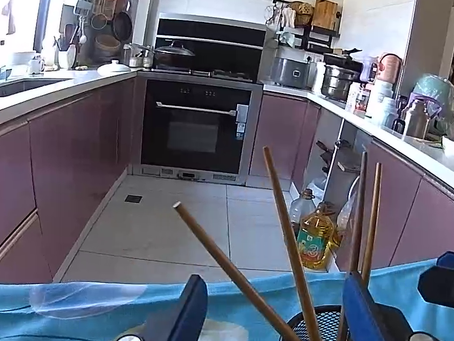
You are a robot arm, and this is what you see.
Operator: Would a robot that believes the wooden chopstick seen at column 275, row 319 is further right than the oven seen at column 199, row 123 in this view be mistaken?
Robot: no
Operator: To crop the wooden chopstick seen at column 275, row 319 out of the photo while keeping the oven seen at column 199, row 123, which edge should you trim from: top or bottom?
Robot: bottom
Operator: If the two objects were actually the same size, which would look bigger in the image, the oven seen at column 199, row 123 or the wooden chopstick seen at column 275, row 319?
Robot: the wooden chopstick
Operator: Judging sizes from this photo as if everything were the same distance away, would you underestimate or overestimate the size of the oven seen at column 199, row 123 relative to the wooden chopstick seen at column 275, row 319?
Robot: underestimate
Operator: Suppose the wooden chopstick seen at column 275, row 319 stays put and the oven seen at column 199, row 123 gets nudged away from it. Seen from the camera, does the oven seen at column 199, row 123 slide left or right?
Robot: left
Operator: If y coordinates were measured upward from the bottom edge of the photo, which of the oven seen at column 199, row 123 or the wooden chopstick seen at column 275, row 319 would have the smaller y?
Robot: the wooden chopstick
